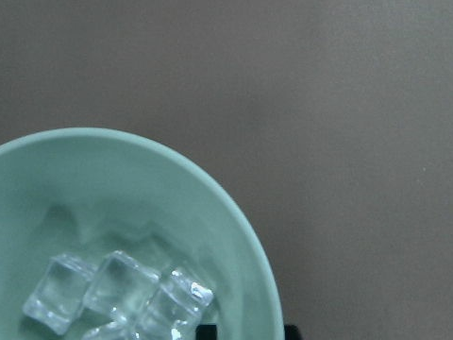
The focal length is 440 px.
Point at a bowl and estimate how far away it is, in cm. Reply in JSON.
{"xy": [89, 193], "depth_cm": 18.0}
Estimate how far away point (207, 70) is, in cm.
20.4
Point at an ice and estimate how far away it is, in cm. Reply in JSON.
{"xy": [53, 304], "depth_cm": 18.1}
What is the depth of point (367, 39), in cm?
20.4
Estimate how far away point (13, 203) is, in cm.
17.3
